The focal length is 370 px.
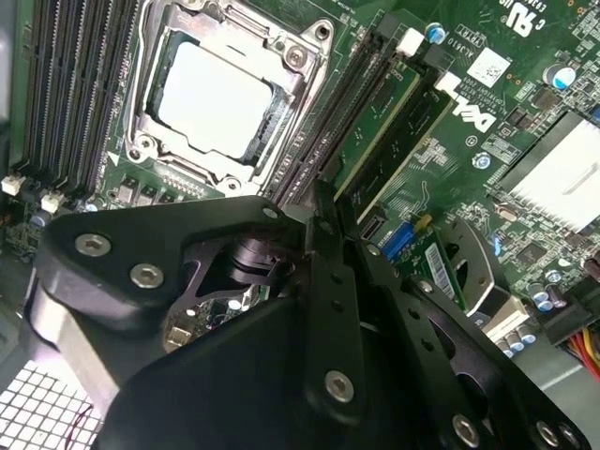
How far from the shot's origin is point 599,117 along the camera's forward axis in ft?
0.512

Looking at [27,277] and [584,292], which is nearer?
[584,292]

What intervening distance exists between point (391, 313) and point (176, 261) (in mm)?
53

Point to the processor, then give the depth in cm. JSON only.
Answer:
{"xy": [214, 98], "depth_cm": 16.2}

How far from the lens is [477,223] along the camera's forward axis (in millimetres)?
194

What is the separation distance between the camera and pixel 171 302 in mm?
71

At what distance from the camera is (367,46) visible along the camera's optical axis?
149 millimetres

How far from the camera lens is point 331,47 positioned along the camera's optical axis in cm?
15.2

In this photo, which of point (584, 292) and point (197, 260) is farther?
point (584, 292)

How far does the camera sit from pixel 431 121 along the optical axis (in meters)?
0.139

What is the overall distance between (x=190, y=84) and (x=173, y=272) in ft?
0.366

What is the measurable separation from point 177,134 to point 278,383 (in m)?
0.139

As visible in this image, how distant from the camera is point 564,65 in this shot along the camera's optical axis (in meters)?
0.148

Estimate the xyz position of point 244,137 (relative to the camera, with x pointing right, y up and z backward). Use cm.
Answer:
(-2.5, 4.0, -17.2)

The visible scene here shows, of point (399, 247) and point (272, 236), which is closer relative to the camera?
point (272, 236)

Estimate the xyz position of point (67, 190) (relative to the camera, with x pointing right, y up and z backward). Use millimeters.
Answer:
(-123, 17, -196)

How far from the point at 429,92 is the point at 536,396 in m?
0.110

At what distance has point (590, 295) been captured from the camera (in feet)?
0.651
